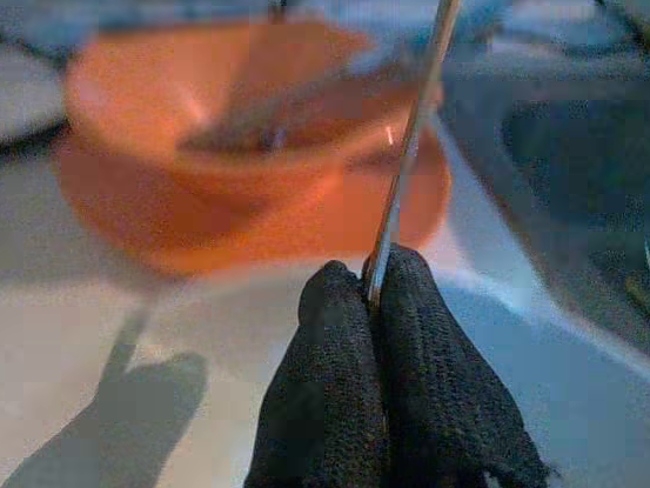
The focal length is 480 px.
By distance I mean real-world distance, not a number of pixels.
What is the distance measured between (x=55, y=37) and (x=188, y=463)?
1.387 feet

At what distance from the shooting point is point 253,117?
27.8 cm

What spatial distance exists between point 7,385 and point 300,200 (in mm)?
164

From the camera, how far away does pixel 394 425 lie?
0.06 metres

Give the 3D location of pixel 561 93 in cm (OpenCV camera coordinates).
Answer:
(20.6, -13.1, 41.2)

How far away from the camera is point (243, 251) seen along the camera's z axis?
240 millimetres

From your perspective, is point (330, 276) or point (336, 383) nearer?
point (336, 383)

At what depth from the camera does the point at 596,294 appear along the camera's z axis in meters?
0.23

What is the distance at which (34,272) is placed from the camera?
23.4 cm

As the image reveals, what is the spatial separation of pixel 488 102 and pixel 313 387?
1.235 ft

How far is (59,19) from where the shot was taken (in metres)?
0.42

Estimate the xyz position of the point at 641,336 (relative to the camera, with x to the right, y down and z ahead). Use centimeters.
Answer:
(13.6, 4.0, 20.1)

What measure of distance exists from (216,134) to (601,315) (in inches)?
8.82

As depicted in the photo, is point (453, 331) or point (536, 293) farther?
point (536, 293)

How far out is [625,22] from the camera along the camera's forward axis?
464 mm

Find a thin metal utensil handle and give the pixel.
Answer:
(413, 122)

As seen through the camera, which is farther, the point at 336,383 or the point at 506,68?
the point at 506,68

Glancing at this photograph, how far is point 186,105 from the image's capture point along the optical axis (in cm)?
30.1
